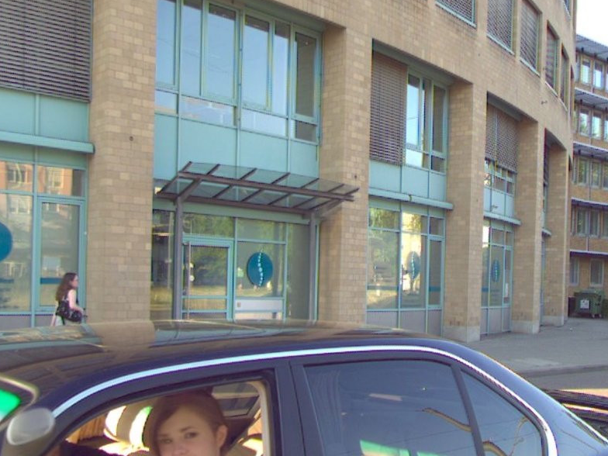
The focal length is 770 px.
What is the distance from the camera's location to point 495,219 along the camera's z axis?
2396 centimetres

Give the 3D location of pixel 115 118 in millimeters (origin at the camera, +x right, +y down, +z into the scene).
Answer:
(-3145, -1755, 13130)

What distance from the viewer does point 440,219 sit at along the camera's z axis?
69.8ft

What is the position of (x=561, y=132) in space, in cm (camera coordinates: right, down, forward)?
(953, -337, 2853)

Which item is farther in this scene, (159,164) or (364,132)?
(364,132)

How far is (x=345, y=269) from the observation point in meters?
16.6

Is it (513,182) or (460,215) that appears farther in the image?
(513,182)

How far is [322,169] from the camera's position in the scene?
17.1 metres

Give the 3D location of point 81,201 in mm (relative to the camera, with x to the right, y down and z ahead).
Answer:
(-3829, -425, 13466)

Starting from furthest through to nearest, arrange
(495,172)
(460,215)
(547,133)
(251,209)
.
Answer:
(547,133) > (495,172) > (460,215) > (251,209)

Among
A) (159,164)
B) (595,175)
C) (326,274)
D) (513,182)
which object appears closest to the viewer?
(159,164)

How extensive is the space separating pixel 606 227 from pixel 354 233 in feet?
125

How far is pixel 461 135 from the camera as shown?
21078mm

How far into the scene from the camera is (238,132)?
15.6 meters

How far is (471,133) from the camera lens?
2092 cm

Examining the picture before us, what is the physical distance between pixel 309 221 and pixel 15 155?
619 centimetres

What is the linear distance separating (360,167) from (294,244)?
2194mm

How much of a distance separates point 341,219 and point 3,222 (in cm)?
695

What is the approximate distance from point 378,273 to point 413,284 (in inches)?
64.8

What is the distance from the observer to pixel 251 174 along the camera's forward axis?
1587 centimetres

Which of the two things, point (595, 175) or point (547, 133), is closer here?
point (547, 133)

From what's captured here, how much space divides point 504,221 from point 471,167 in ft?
14.8

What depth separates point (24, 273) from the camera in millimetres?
12851
